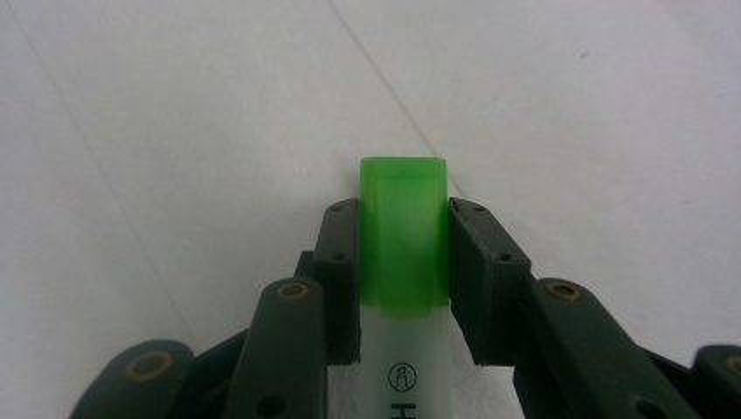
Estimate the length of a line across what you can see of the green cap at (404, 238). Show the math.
Actual span ≈ 3.5 cm
Opposite edges: (404, 157), (404, 315)
Span in the image = 315 - 157 = 158 px
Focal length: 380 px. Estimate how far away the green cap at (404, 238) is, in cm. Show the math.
Distance = focal length * actual span / span in the image = 380 * 3.5 / 158 = 8.4 cm
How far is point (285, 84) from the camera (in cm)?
12.3
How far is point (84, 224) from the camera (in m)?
0.12
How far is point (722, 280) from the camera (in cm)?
11.9
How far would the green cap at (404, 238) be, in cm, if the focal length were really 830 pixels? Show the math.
Distance = focal length * actual span / span in the image = 830 * 3.5 / 158 = 18.4 cm
